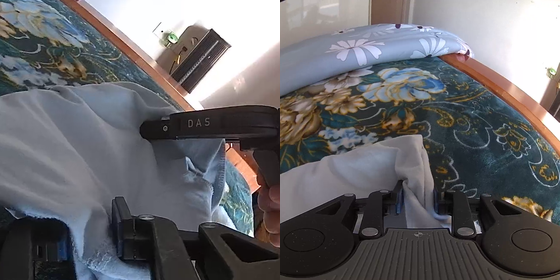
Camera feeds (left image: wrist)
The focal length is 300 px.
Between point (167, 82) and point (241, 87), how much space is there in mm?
1143

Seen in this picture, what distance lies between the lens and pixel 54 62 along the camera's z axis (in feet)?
1.118

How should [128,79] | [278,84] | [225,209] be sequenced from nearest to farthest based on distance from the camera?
1. [225,209]
2. [128,79]
3. [278,84]

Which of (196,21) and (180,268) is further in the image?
(196,21)

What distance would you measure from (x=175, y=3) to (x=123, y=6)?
0.330m

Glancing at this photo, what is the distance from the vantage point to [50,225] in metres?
0.101

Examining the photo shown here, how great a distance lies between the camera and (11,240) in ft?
0.261

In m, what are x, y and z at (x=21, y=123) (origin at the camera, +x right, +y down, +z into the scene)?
(-0.065, -0.009, 0.154)

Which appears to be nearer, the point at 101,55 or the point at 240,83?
the point at 101,55

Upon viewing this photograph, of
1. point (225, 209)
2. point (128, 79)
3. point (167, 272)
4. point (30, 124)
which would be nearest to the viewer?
point (167, 272)

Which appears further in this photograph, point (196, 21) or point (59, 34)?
point (196, 21)

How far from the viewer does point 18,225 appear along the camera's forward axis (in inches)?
3.54

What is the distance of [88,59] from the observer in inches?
16.28

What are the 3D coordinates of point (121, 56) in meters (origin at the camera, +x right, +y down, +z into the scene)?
(-0.033, -0.162, 0.564)

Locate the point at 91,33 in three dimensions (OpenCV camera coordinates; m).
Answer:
(-0.091, -0.206, 0.543)

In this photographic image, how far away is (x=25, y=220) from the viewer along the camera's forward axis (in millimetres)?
95

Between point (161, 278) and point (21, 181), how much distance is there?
0.261 ft

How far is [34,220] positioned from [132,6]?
1.820 m

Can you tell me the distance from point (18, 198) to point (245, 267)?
9.0 cm

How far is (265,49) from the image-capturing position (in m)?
1.547

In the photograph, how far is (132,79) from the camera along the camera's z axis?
1.606 ft

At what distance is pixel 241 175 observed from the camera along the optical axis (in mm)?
588

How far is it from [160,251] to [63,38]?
15.65 inches
